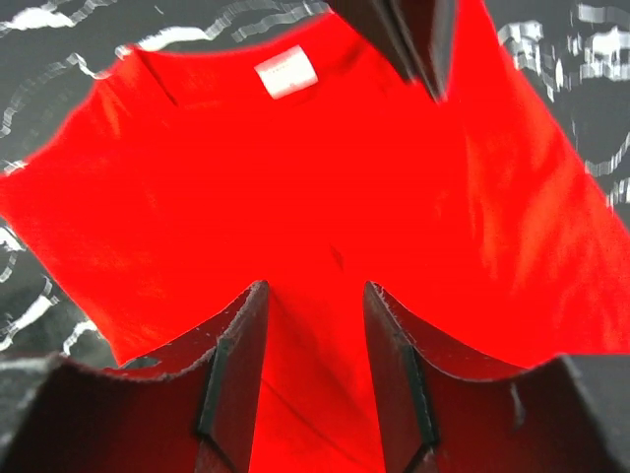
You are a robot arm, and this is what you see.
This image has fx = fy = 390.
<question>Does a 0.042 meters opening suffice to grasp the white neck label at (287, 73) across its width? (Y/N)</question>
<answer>Y</answer>
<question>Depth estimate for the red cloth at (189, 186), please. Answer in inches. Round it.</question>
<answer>7 inches</answer>
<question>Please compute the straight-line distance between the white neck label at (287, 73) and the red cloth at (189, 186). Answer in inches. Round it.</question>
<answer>3 inches</answer>
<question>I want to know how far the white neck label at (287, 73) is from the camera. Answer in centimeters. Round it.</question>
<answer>19 centimeters</answer>
